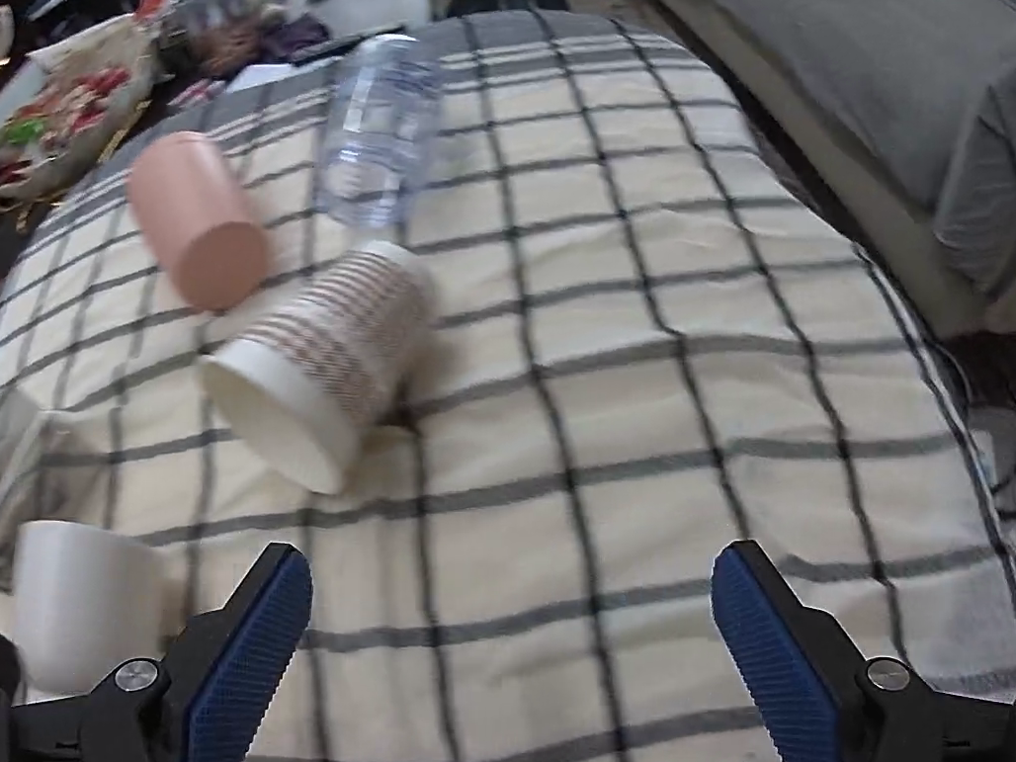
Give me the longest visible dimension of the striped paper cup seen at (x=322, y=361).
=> About 3.9 inches
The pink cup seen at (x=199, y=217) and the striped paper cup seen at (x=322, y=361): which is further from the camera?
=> The pink cup
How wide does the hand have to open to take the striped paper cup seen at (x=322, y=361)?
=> About 2.4 inches
